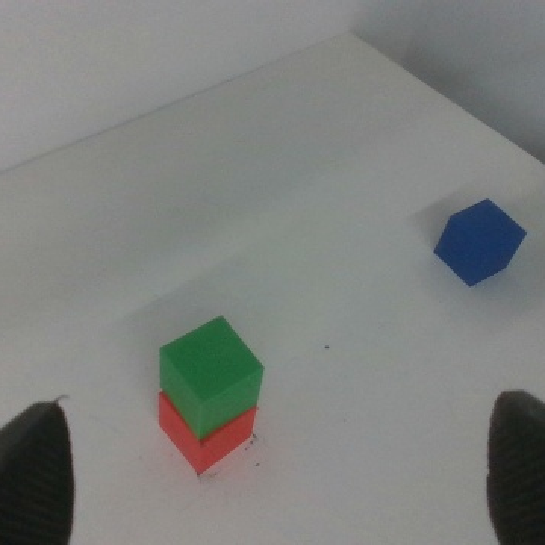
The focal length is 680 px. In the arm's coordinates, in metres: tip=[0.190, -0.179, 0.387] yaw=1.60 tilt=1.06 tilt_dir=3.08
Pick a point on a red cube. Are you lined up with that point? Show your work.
Red cube: pixel (203, 453)
Going straight down, the gripper lands: below the picture
Error right in the picture ~ 0.005 m
Error up in the picture ~ 0.159 m
Picture right, in the arm's axes = (cos(yaw), sin(yaw)) = (cos(1.60), sin(1.60)) = (-0.029, 1.000)
Picture up, in the arm's axes = (-sin(yaw), cos(yaw)) = (-1.000, -0.029)
Move = error right * picture right + error up * picture up = 0.005 * (-0.029, 1.000) + 0.159 * (-1.000, -0.029) = (-0.159, 0.000) m
New position = tip + move = (0.190, -0.179) + (-0.159, 0.000) = (0.031, -0.179) m
Length of the move = sqrt((-0.159)**2 + 0.000**2) = 0.159 m
Lined up (within 0.02 m)? 0.159 >= 0.02, so no
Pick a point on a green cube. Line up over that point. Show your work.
Green cube: pixel (212, 365)
Going straight down, the gripper lands: below the picture
Error right in the picture ~ 0.004 m
Error up in the picture ~ 0.182 m
Picture right, in the arm's axes = (cos(yaw), sin(yaw)) = (cos(1.60), sin(1.60)) = (-0.029, 1.000)
Picture up, in the arm's axes = (-sin(yaw), cos(yaw)) = (-1.000, -0.029)
Move = error right * picture right + error up * picture up = 0.004 * (-0.029, 1.000) + 0.182 * (-1.000, -0.029) = (-0.182, -0.001) m
New position = tip + move = (0.190, -0.179) + (-0.182, -0.001) = (0.008, -0.180) m
Length of the move = sqrt((-0.182)**2 + (-0.001)**2) = 0.182 m
Lined up before moving (within 0.02 m)? 0.182 >= 0.02, so no
